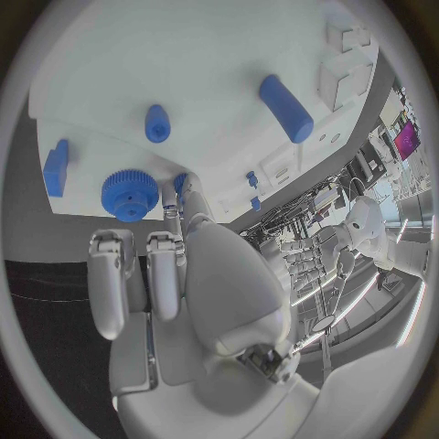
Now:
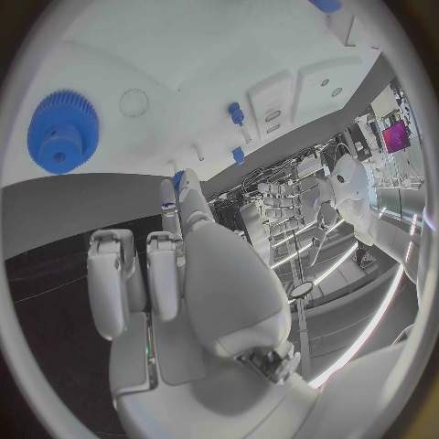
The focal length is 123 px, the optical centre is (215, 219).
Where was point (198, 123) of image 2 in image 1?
[223, 187]
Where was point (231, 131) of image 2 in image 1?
[249, 189]
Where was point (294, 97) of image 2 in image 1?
[298, 155]
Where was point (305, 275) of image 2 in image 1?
[329, 309]
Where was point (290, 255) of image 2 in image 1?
[314, 290]
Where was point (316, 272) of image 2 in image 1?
[342, 305]
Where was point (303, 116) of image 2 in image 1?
[308, 164]
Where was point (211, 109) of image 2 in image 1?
[233, 178]
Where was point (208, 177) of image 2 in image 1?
[231, 220]
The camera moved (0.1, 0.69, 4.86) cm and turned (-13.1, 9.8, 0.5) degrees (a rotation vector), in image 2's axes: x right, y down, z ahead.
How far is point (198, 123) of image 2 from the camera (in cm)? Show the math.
In image 1: (223, 187)
Lens distortion: too large to triangulate
Depth: about 12.0 cm
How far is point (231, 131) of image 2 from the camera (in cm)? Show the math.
In image 1: (249, 189)
Lens distortion: too large to triangulate
Depth: about 15.9 cm
